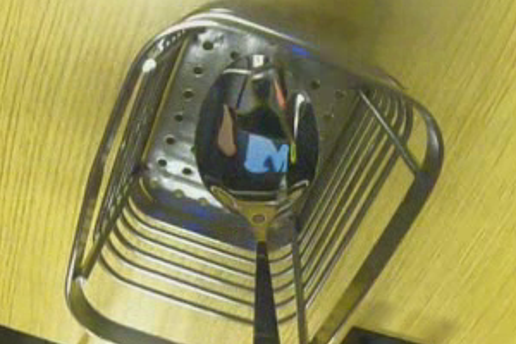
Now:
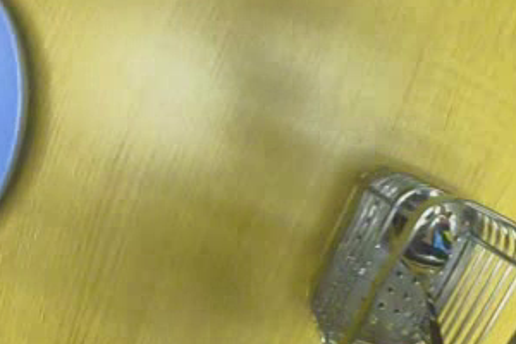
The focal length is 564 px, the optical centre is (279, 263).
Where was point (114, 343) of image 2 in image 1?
out of view
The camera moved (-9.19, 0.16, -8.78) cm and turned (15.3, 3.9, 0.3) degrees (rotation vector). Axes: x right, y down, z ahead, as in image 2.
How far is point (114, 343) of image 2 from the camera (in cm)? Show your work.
In image 1: out of view, so can't triangulate
Depth by eye ≈ 32.1 cm
